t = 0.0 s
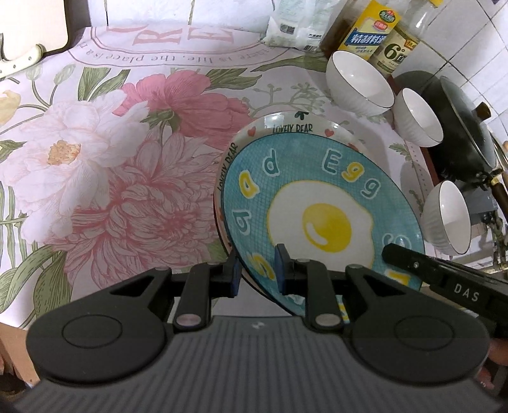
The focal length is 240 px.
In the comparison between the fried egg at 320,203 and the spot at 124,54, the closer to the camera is the fried egg at 320,203.
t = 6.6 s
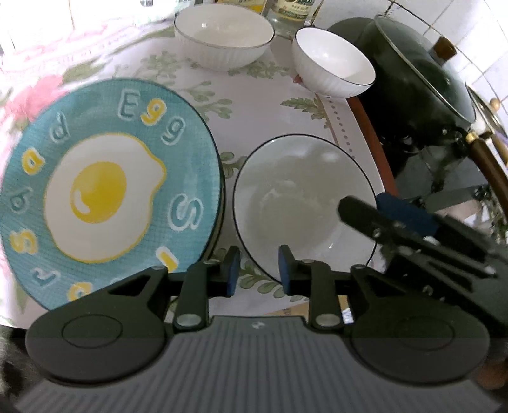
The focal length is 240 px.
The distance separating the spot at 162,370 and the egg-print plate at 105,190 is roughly 16.4 centimeters.
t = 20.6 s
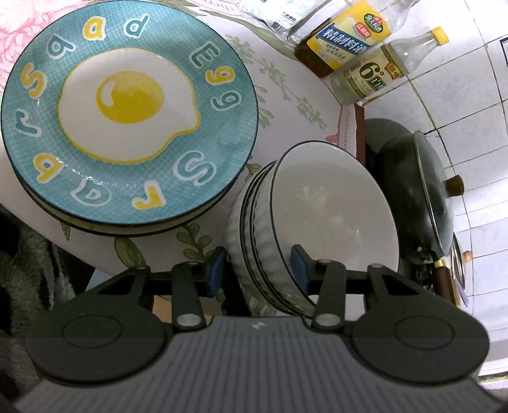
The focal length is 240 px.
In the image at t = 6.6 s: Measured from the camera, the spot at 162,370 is 3.9 centimeters away.
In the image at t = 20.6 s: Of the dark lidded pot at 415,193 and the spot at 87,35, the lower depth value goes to the spot at 87,35.
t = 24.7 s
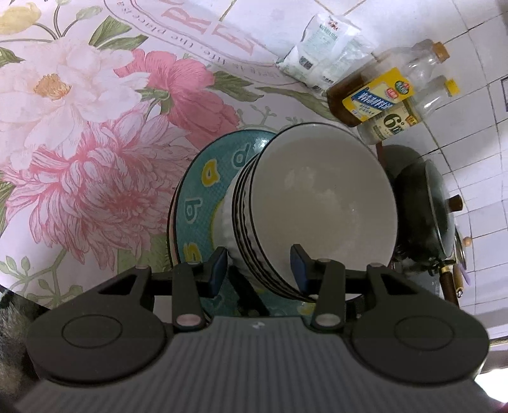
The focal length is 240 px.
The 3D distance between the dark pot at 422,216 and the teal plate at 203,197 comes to 44.1 centimeters.
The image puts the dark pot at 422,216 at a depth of 40.1 centimeters.
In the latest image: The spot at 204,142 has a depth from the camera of 24.7 centimeters.
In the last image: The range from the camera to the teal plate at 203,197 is 19.7 centimeters.
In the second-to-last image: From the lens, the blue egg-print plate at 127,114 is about 14.7 centimeters away.
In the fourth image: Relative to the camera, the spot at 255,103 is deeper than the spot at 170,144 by 8.4 centimeters.
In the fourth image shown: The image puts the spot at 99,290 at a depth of 6.7 centimeters.
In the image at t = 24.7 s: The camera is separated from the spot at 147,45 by 23.3 centimeters.
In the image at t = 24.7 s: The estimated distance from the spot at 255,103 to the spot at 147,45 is 16.9 centimeters.
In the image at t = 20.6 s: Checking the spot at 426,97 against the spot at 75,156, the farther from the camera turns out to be the spot at 426,97.
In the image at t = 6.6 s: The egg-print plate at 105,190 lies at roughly 16.1 centimeters from the camera.
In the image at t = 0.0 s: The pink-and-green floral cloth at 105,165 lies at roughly 20.7 centimeters from the camera.
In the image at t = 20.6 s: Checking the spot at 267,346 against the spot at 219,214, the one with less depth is the spot at 267,346.
